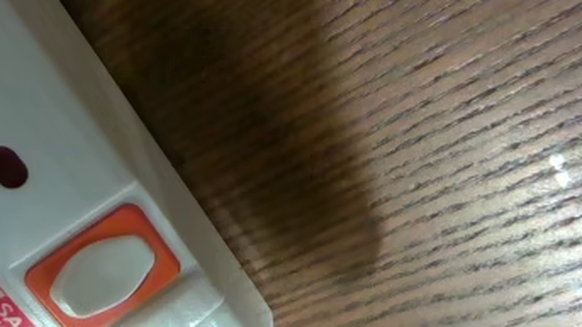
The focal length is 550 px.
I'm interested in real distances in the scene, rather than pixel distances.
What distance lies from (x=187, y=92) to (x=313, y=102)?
0.073 ft

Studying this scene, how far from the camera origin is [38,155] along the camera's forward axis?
0.247 ft

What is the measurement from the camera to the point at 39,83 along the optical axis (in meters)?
0.07

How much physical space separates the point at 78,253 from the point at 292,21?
5.1cm

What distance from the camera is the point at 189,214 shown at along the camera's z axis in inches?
3.79

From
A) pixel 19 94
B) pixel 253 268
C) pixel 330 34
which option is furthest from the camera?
pixel 253 268

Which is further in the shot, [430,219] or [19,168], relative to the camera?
[430,219]

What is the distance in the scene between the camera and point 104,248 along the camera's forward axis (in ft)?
0.27

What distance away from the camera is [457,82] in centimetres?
10.0

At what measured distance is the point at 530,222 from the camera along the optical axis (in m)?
0.12

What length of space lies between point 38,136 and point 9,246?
19 millimetres

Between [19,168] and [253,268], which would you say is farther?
[253,268]

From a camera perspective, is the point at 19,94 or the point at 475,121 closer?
the point at 19,94

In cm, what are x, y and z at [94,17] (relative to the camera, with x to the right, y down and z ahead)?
(-3.3, -2.5, 8.8)

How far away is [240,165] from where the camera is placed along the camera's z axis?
10.4 centimetres

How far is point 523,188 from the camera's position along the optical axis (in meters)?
0.11

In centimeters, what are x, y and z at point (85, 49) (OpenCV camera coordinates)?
(-3.3, -1.9, 8.6)

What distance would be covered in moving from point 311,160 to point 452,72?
2.8 cm

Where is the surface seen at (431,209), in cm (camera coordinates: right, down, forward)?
(2.6, 0.9, 11.1)

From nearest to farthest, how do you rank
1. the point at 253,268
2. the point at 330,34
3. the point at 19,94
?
the point at 19,94
the point at 330,34
the point at 253,268

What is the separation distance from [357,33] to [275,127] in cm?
2.1

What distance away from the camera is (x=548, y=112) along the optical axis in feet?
0.34

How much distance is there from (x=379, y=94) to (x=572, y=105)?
1.32 inches
